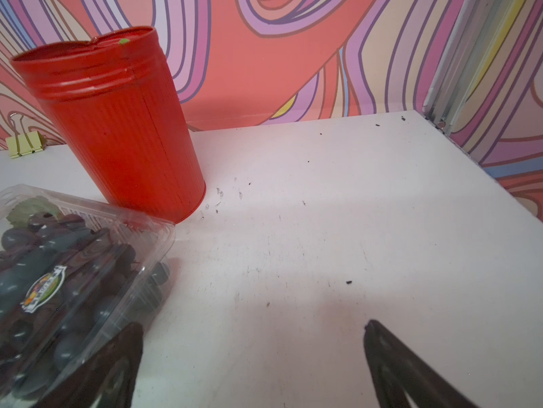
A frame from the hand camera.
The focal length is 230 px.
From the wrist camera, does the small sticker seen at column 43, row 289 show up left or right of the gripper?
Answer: Left
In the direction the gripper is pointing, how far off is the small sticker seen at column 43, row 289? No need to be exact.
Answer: 3cm
